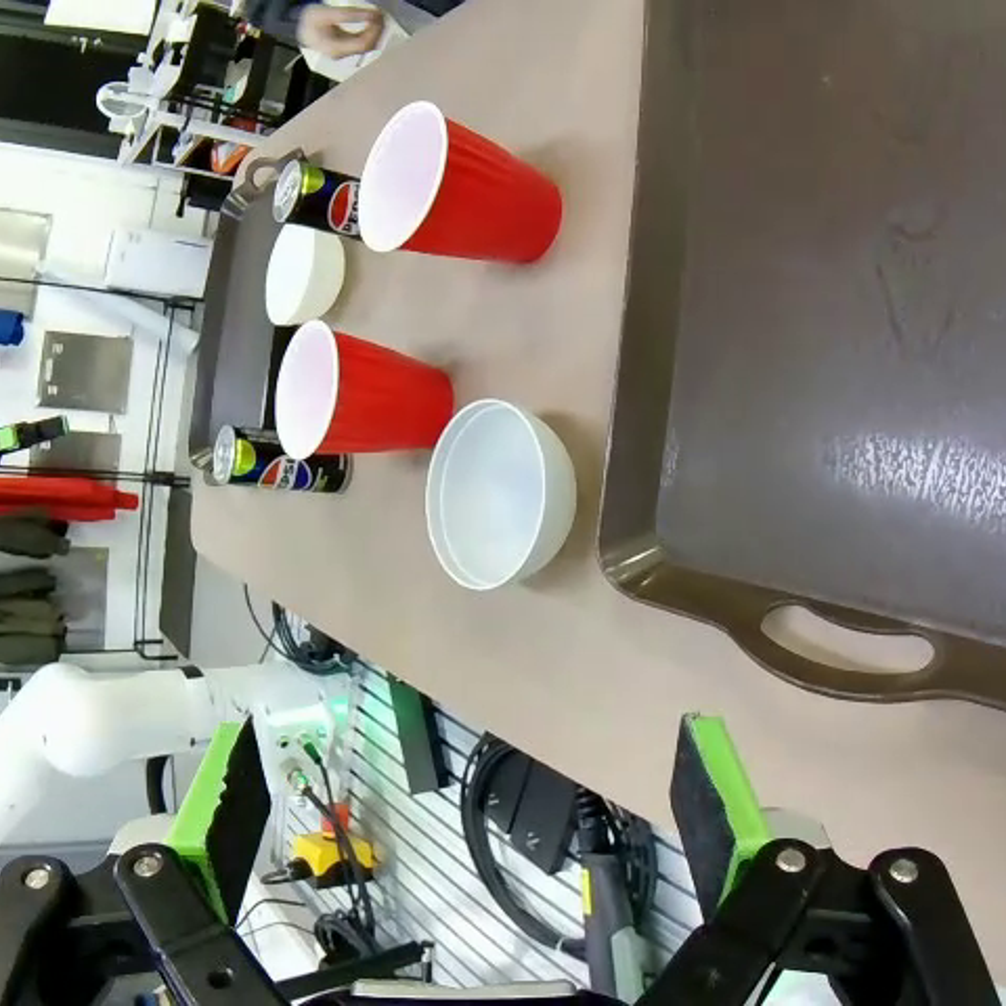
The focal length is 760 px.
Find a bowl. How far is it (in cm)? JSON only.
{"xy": [501, 491], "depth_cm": 49.3}
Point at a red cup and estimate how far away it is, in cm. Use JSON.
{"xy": [445, 189], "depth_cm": 40.0}
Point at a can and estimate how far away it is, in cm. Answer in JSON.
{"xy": [315, 198], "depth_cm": 55.4}
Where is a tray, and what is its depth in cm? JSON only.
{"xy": [864, 413], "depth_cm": 29.9}
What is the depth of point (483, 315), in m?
0.532
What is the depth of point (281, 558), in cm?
81.0
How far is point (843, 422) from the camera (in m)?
0.308
